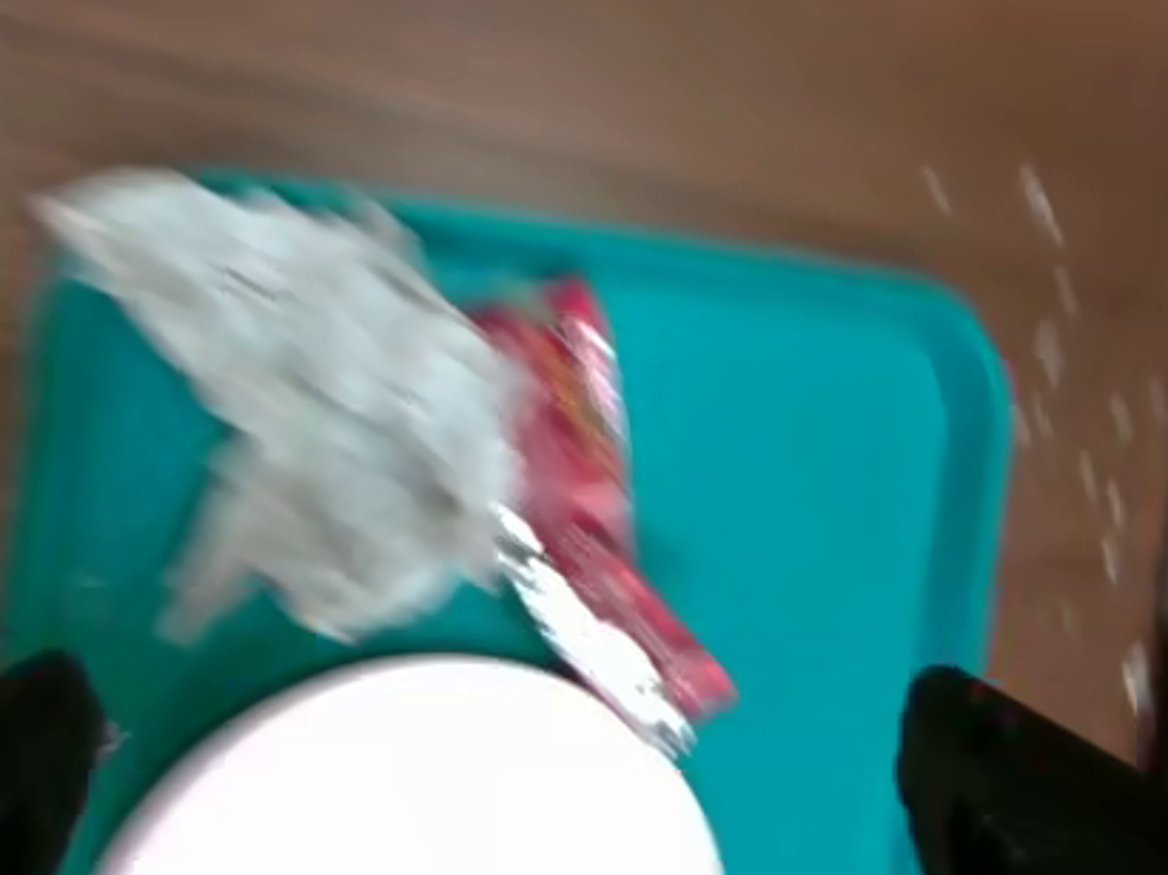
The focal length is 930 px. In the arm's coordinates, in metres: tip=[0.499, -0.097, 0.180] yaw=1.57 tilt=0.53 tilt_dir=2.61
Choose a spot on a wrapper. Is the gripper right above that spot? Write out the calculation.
Wrapper: pixel (582, 500)
Spot straight below the gripper: (324, 493)
Offset right in the image ≈ 0.077 m
Offset up in the image ≈ -0.005 m
Image right, in the arm's axes = (cos(yaw), sin(yaw)) = (cos(1.57), sin(1.57)) = (0.001, 1.000)
Image up, in the arm's axes = (-sin(yaw), cos(yaw)) = (-1.000, 0.001)
Move = offset right * image right + offset up * image up = 0.077 * (0.001, 1.000) + (-0.005) * (-1.000, 0.001) = (0.005, 0.077) m
New position = tip + move = (0.499, -0.097) + (0.005, 0.077) = (0.504, -0.020) m
Length of the move = sqrt(0.005^2 + 0.077^2) = 0.077 m
Lined up (within 0.02 m)? 0.077 >= 0.02, so no
